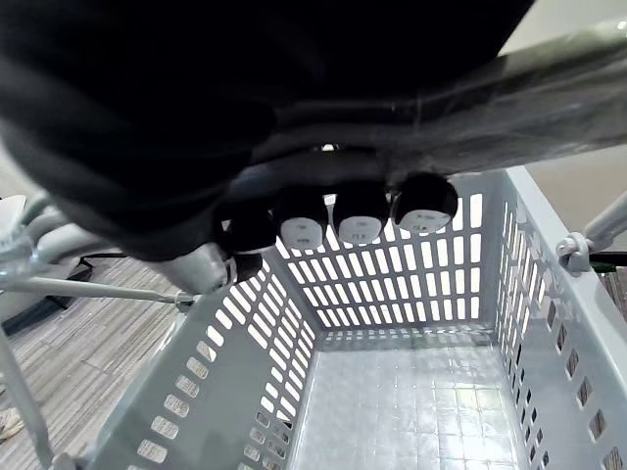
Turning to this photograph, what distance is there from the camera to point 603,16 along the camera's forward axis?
50.1cm

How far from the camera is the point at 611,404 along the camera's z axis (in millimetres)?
94

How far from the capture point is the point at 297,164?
7.9 cm

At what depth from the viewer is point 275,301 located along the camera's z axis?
0.33m

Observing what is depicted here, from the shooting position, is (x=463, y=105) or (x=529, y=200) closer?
(x=463, y=105)

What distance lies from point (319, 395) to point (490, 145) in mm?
343

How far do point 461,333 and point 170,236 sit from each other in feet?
1.16

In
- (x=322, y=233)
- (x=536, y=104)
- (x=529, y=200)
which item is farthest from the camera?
(x=529, y=200)

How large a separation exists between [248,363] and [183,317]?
8.3cm

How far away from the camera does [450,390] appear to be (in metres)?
0.30

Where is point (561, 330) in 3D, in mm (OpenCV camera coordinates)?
(118, 39, 135)

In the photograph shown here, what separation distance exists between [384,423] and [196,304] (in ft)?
0.76

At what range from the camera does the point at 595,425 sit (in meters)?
0.10

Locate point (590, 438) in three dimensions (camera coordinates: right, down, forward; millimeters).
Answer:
(108, 73, 109)

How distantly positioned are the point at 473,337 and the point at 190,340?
29.1cm

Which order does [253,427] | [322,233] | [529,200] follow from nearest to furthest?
[322,233] < [529,200] < [253,427]

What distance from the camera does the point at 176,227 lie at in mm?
68

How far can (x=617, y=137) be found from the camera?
0.223ft

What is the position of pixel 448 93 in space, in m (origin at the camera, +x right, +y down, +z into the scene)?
(0.030, -0.032, 0.063)

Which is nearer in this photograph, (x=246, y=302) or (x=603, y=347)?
(x=603, y=347)

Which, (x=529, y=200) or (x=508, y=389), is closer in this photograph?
(x=529, y=200)

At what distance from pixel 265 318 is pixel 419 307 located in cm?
17.6

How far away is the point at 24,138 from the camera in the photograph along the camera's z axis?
0.05 m
